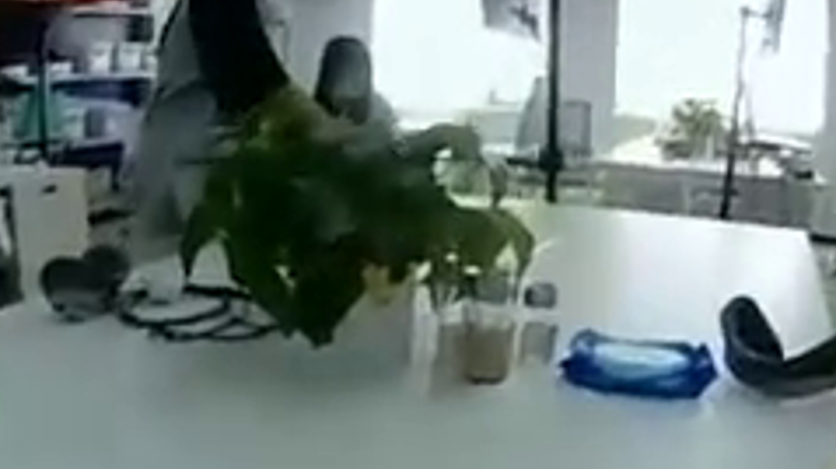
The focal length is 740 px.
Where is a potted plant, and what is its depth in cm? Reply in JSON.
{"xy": [327, 225], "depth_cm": 73.2}
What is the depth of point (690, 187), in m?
3.434
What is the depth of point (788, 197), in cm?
316.4
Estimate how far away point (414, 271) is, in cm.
84.1
